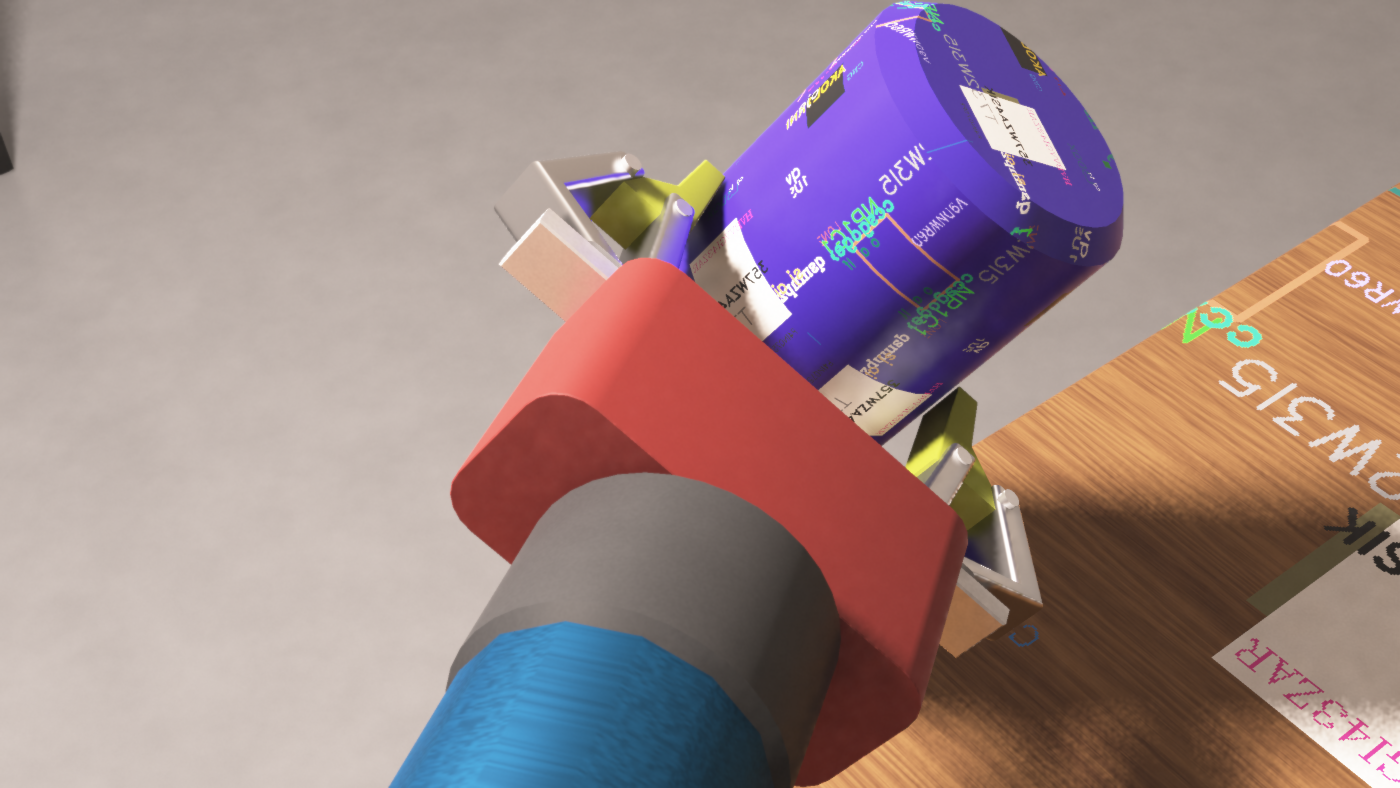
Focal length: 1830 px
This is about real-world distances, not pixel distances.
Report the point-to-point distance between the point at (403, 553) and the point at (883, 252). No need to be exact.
1.0 metres
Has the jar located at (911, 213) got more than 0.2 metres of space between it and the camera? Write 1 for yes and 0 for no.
1
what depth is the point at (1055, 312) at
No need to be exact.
1.5 metres
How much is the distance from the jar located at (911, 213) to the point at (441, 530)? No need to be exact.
1.0 metres
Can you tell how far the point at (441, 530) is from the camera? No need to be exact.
1.4 metres
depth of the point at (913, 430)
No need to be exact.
1.4 metres
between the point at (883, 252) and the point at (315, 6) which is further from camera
The point at (315, 6)
